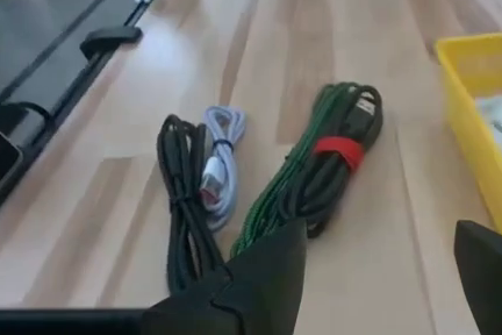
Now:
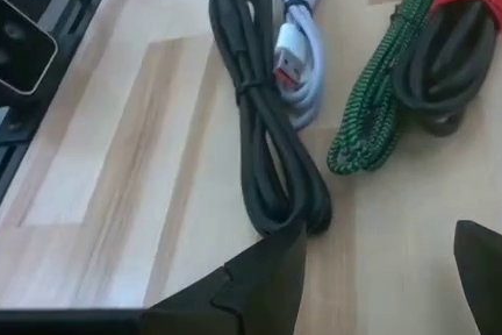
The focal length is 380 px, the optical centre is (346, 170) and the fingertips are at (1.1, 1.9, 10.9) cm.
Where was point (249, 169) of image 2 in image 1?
[172, 260]
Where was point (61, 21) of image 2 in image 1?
[28, 137]
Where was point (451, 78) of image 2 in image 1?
[315, 201]
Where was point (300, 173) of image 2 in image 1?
[208, 262]
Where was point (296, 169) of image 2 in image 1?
[207, 259]
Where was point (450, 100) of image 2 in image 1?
[313, 215]
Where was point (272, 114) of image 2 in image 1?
[194, 220]
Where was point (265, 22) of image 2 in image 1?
[198, 154]
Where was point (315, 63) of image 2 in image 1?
[229, 186]
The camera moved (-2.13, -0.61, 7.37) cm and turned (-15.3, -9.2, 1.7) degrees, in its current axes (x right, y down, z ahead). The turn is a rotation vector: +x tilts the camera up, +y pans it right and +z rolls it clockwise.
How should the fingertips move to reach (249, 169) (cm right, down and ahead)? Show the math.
In image 1: (172, 260)
Lens distortion: small, but the point shifts too little to triangulate reliably
Depth ≈ 14.5 cm
Right of the camera = (x - centre x) × depth / focal length = (249 - 346) × 14.5 / 380 = -3.7 cm
Down from the camera = (y - centre y) × depth / focal length = (169 - 170) × 14.5 / 380 = 0.0 cm
Offset = (right, down, depth) - fingertips = (-3.7, 0.0, 14.5) - (1.1, 1.9, 10.9) = (-4.8, -1.9, 3.6) cm
Between the fingers? no
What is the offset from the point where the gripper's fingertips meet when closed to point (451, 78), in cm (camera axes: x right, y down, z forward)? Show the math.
In image 1: (315, 201)
Lens distortion: small
With the camera's turn undone = (315, 201) rotated by (15.3, 9.2, -1.7) degrees = (376, 98)
Shift in x = 376 - 451 = -75 px
Pixels from centre = 376 - 346 = 30 px
Depth = (focal length × move right - pixels from centre × move ahead) / shift = (380 × (-2.13) - 30 × 7.37) / (-75) = (-809.4 - 221.1) / (-75) = -1030.5 / (-75) = 13.7 cm
Right of the camera = (x - centre x) × depth / focal length = (451 - 346) × 13.7 / 380 = 3.8 cm
Down from the camera = (y - centre y) × depth / focal length = (78 - 170) × 13.7 / 380 = -3.3 cm
Offset = (right, down, depth) - fingertips = (3.8, -3.3, 13.7) - (1.1, 1.9, 10.9) = (2.7, -5.2, 2.8) cm
Between the fingers? no
